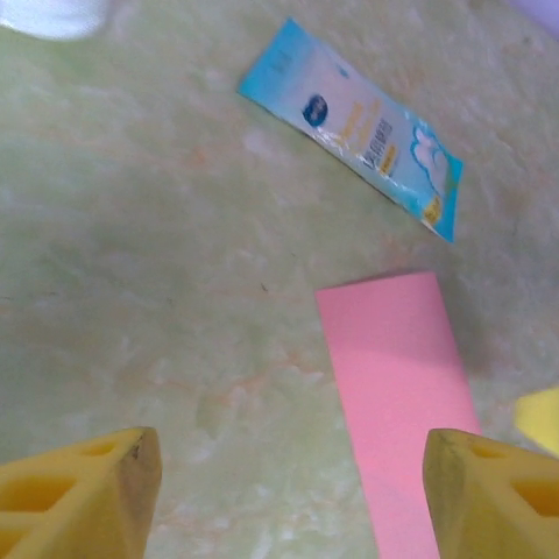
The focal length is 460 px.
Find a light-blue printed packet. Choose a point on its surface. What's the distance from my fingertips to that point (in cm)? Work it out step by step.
Where the fingertips would meet: at (291, 422), depth ≈ 9.5 cm
Light-blue printed packet: at (298, 80), depth ≈ 29.5 cm
Ahead = object depth - fingertip depth = 29.5 - 9.5 = 20.0 cm
Right of the fingertips ≈ 0.7 cm
Down from the fingertips ≈ -15.8 cm
Total distance = √(ahead² + right² + down²) = √(20.0² + 0.7² + (-15.8)²) = 25.5 cm
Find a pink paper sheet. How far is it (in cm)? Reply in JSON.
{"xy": [401, 381], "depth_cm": 28.3}
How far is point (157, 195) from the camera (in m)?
0.229
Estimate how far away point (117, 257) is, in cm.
20.9
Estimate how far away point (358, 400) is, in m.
0.261
